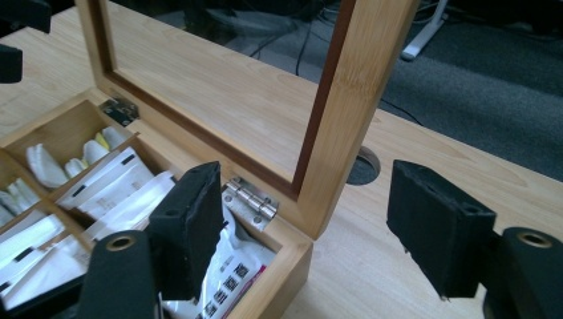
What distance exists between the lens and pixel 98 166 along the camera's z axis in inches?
7.72

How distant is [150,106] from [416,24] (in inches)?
72.55

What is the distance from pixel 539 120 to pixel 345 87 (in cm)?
152.2

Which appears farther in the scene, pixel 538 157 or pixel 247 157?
pixel 538 157

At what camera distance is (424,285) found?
8.38 inches

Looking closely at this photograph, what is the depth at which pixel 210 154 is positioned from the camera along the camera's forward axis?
0.188m

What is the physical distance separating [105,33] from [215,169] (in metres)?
0.190

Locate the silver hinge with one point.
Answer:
(251, 200)

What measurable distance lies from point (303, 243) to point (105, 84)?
20.4 centimetres

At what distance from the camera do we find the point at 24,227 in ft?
0.570

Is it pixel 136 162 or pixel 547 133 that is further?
pixel 547 133

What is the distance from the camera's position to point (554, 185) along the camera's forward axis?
0.261m

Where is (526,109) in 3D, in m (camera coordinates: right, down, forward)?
(1.062, -0.215, 1.240)

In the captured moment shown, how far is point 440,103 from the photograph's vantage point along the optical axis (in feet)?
4.211

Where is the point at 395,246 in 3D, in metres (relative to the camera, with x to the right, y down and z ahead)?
(0.092, 0.070, 0.231)

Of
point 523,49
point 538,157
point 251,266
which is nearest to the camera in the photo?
point 251,266

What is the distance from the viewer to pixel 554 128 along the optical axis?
1.172 m

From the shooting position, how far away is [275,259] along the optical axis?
6.03 inches
